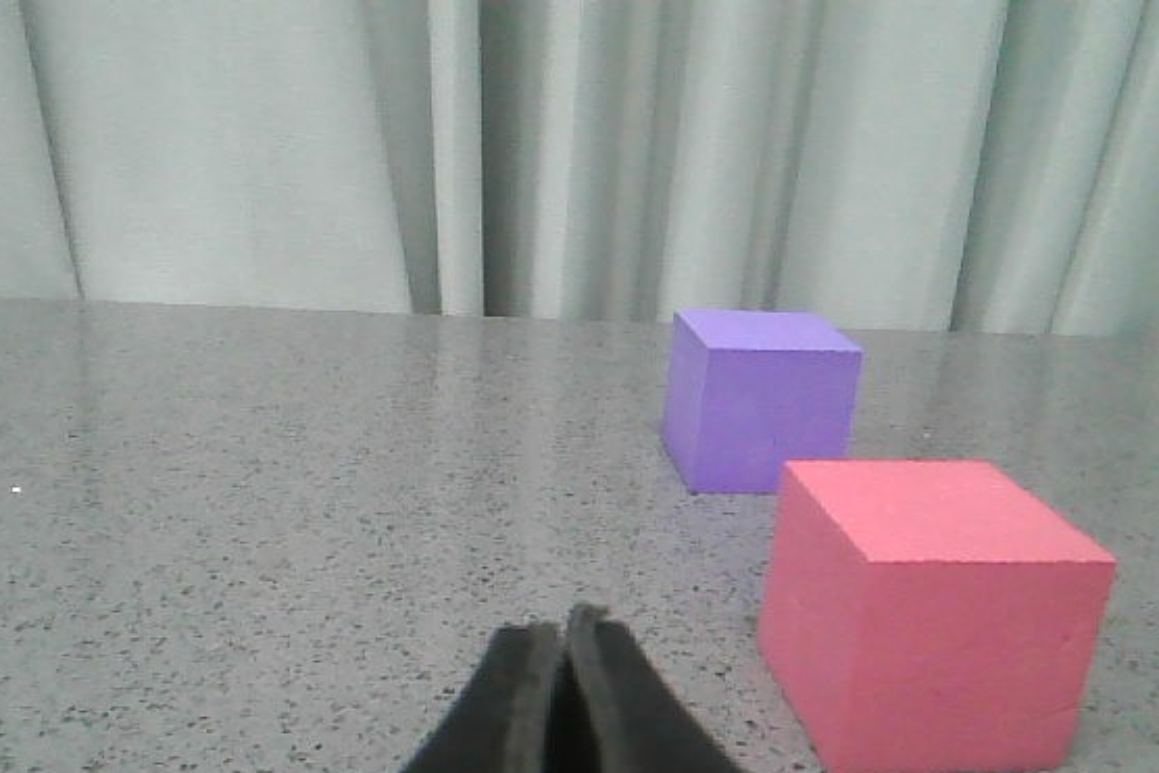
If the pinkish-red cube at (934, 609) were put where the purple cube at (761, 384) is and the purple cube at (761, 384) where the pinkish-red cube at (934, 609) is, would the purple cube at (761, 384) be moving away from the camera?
No.
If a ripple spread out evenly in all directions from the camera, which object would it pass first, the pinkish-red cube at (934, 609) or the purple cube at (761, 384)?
The pinkish-red cube.
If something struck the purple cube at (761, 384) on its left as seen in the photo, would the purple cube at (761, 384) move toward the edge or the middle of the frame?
The edge.
